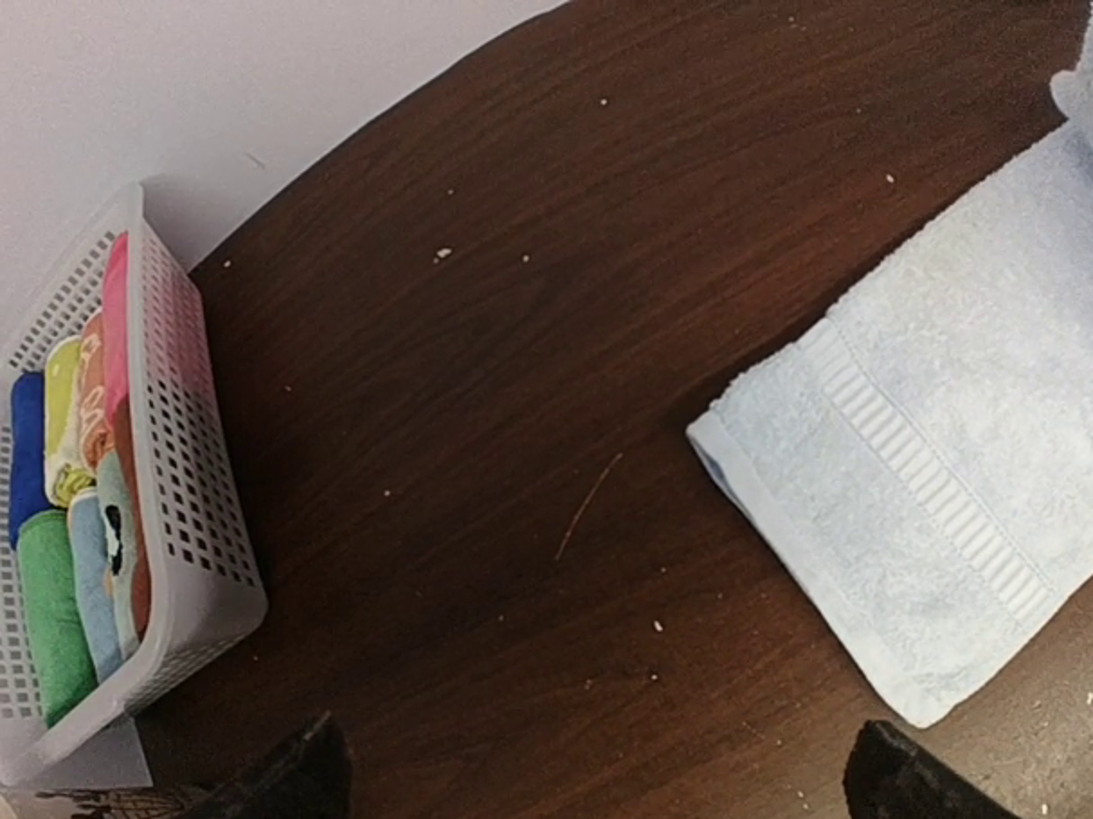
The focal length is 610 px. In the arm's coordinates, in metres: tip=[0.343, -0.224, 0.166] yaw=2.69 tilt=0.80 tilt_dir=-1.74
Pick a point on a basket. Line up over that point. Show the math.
Basket: at (209, 602)
Going straight down, the gripper lands at: (699, 697)
Gap right in the image ≈ -0.215 m
Gap up in the image ≈ 0.030 m
Image right, in the arm's axes = (cos(yaw), sin(yaw)) = (cos(2.69), sin(2.69)) = (-0.900, 0.436)
Image up, in the arm's axes = (-sin(yaw), cos(yaw)) = (-0.436, -0.900)
Move = gap right × image right + gap up × image up = -0.215 × (-0.900, 0.436) + 0.030 × (-0.436, -0.900) = (0.180, -0.121) m
New position = tip + move = (0.343, -0.224) + (0.180, -0.121) = (0.523, -0.345) m
Length of the move = √(0.180² + (-0.121)²) = 0.217 m
Lined up to begin with (within 0.02 m)? 0.217 ≥ 0.02, so no
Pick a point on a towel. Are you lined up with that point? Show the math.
Towel: at (939, 458)
Going straight down, the gripper lands at: (699, 697)
Gap right in the image ≈ 0.106 m
Gap up in the image ≈ 0.090 m
Image right, in the arm's axes = (cos(yaw), sin(yaw)) = (cos(2.69), sin(2.69)) = (-0.900, 0.436)
Image up, in the arm's axes = (-sin(yaw), cos(yaw)) = (-0.436, -0.900)
Move = gap right × image right + gap up × image up = 0.106 × (-0.900, 0.436) + 0.090 × (-0.436, -0.900) = (-0.135, -0.035) m
New position = tip + move = (0.343, -0.224) + (-0.135, -0.035) = (0.208, -0.259) m
Length of the move = √((-0.135)² + (-0.035)²) = 0.139 m
Lined up (within 0.02 m)? 0.139 ≥ 0.02, so no
